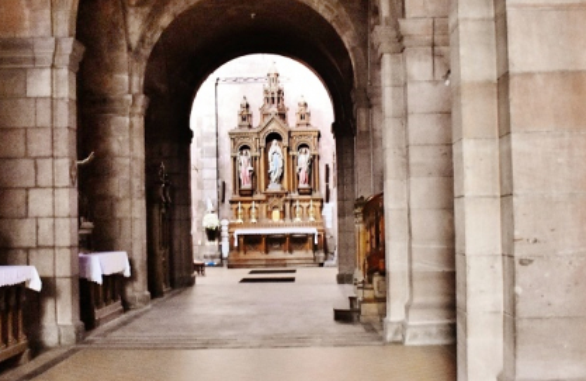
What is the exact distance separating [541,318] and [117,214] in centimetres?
1020

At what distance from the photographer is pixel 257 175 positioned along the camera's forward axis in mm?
27782

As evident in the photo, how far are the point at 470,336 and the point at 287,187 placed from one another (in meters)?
22.1

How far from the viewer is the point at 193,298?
1650 cm

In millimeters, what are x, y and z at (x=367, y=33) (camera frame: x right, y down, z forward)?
(1464, -3110, 15446)

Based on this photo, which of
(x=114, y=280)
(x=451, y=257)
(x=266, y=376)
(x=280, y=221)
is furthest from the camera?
(x=280, y=221)

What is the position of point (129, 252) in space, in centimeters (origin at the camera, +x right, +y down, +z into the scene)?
(-307, 116, 1442)

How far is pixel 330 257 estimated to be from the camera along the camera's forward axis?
28.5 metres

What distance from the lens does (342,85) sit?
70.3 feet

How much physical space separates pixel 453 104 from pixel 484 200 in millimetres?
775

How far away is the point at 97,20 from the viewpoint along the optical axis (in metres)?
14.4

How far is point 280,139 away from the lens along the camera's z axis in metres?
28.2

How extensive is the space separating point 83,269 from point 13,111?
2.67m

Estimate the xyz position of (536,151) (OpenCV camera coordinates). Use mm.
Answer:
(1623, -262, 5267)

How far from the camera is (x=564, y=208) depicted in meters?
5.24

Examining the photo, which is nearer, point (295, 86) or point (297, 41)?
point (297, 41)

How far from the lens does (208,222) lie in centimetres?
2832

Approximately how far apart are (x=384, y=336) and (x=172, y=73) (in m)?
11.3

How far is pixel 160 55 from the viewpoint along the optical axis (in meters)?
18.6

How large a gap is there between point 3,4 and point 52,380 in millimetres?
5088

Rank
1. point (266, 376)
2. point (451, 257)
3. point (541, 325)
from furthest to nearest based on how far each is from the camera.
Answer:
point (451, 257) > point (266, 376) > point (541, 325)

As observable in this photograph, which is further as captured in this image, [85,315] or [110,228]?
[110,228]

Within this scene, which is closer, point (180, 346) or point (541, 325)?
point (541, 325)
